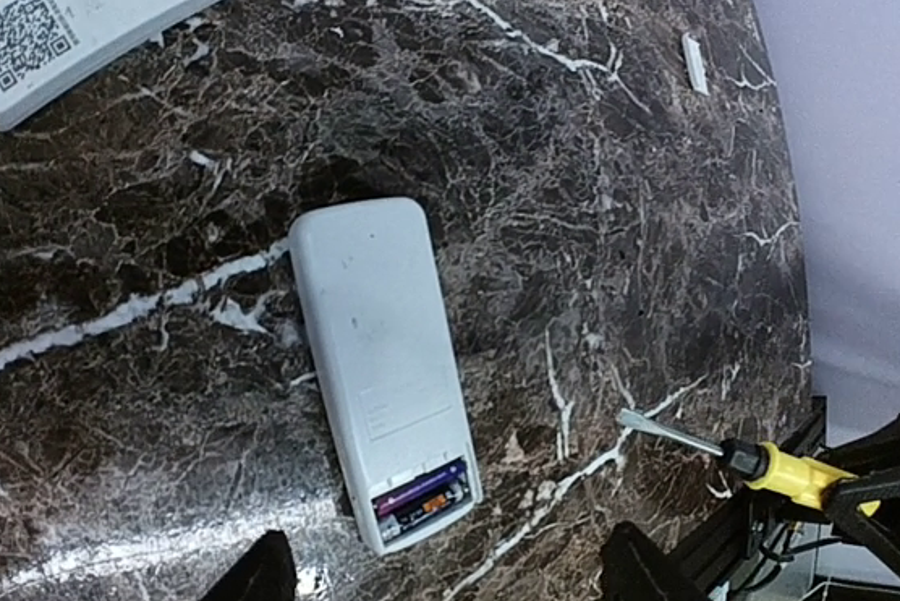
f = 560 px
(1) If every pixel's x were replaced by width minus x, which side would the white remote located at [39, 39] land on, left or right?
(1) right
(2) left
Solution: 1
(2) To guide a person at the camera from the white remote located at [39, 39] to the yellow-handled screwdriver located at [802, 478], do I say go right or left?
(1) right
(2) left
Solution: 1
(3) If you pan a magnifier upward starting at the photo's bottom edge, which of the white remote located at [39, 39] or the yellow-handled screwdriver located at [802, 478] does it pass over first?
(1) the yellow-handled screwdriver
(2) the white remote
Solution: 1
